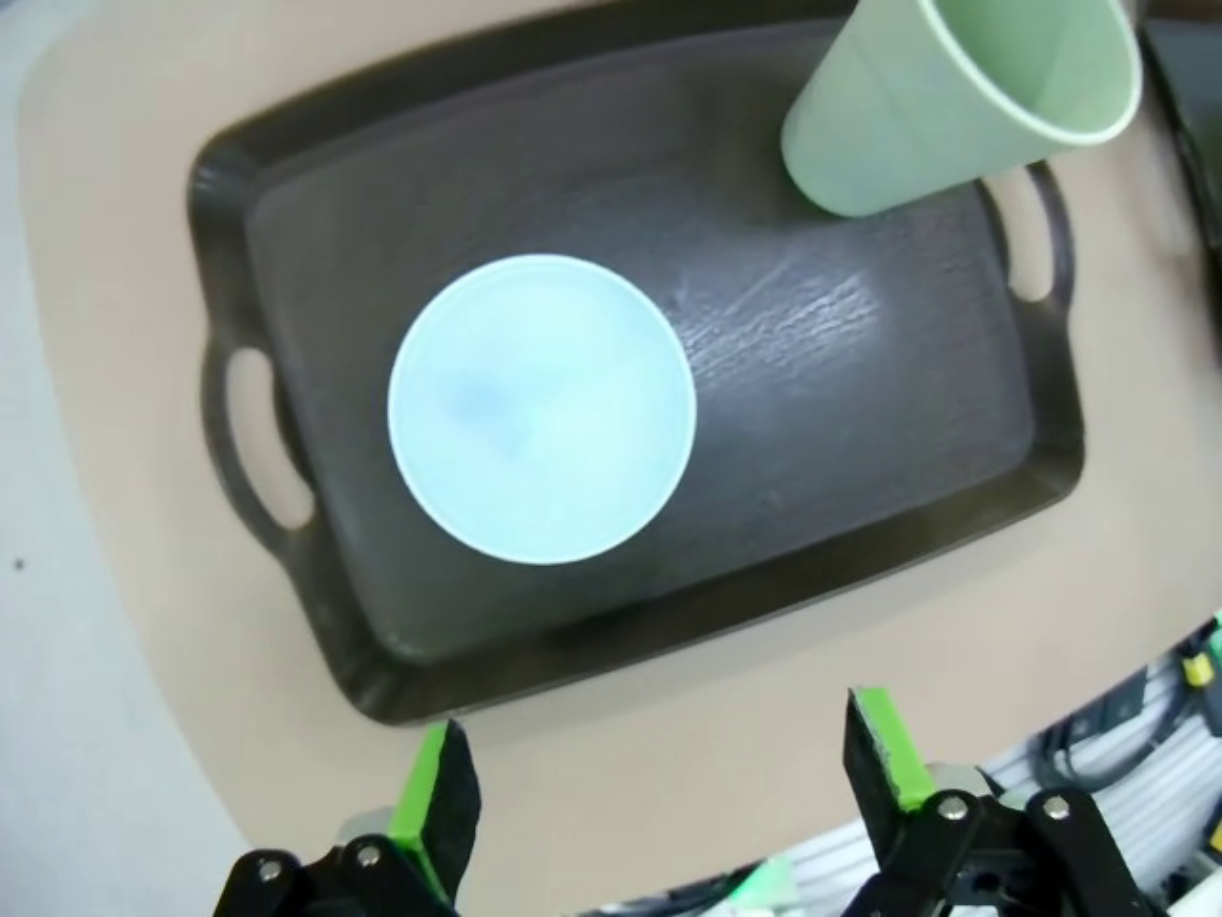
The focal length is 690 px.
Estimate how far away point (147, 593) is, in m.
0.286
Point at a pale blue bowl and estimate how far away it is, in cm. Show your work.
Position in the image: (541, 405)
Edges: (388, 408), (695, 408)
Span in the image = 695 - 388 = 307 px
Real span ≈ 11.6 cm
Depth = focal length · real span / span in the image = 690 · 11.6 / 307 = 26.1 cm
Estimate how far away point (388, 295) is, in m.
0.291
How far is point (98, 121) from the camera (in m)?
0.249
